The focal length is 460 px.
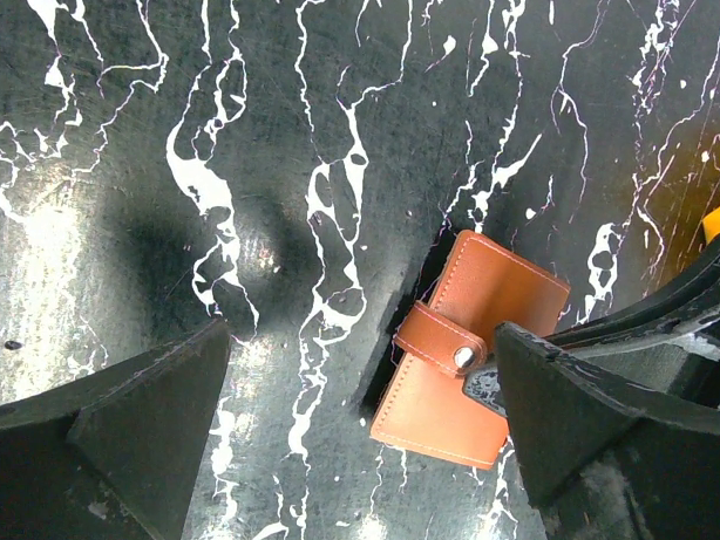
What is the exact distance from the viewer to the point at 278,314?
0.192 m

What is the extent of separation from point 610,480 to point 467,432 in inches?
5.91

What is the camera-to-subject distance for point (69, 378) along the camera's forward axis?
167mm

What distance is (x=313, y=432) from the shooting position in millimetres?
208

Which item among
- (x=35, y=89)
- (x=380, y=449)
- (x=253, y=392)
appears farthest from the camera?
(x=380, y=449)

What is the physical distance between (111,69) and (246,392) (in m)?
0.131

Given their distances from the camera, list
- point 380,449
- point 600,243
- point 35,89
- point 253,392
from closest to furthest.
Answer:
point 35,89 < point 253,392 < point 380,449 < point 600,243

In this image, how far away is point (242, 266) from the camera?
0.183 meters

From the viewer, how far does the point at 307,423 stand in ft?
0.676

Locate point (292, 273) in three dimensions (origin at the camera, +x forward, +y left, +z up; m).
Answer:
(0.191, 0.028, -0.002)

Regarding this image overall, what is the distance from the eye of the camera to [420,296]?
0.709 ft

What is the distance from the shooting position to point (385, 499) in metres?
0.230

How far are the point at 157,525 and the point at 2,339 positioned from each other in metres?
0.103

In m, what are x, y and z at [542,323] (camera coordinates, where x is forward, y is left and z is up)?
(0.228, -0.092, -0.027)

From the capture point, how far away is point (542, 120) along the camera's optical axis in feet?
0.734

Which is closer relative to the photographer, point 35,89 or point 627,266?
point 35,89

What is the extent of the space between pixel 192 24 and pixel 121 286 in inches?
3.85

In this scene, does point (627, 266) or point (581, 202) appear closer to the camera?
point (581, 202)

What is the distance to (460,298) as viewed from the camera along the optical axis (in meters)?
0.206

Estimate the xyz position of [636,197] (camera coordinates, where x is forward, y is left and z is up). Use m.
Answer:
(0.257, -0.158, 0.041)

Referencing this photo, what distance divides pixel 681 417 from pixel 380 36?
171mm

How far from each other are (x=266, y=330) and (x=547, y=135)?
6.51 inches

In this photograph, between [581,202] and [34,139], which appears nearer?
[34,139]
